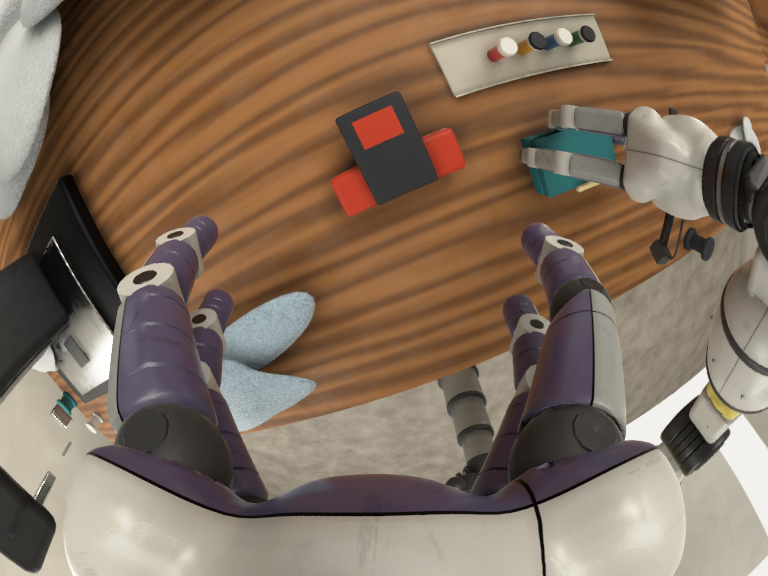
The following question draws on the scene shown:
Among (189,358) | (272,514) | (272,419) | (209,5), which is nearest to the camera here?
(272,514)

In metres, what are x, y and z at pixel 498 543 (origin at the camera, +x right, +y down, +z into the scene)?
(0.016, 0.036, 0.029)

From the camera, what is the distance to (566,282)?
11.6 cm

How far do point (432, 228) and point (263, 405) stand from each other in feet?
1.439

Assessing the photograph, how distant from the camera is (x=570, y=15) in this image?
265 mm

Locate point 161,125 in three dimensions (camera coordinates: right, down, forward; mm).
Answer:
(-366, -268, 345)

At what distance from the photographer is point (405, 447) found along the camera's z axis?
201.7 centimetres

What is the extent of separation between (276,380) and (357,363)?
168mm

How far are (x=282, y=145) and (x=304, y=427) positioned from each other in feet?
6.382

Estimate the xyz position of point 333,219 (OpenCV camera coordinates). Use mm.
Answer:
(-76, -104, 440)

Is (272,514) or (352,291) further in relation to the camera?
(352,291)

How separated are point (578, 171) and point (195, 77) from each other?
1.800 ft

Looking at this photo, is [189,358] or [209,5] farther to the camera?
[209,5]

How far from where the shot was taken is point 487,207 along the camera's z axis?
436 millimetres

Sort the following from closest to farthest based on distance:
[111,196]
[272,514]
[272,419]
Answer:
1. [272,514]
2. [111,196]
3. [272,419]

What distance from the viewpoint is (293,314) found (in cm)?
44.9

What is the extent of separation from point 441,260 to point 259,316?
30.5cm

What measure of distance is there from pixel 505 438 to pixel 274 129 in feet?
1.464

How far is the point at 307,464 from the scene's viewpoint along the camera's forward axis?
2141 mm

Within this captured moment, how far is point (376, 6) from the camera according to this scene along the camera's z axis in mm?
288

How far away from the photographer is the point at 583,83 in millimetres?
330

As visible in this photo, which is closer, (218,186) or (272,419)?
(218,186)

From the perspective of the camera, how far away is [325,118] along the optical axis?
1.211 ft
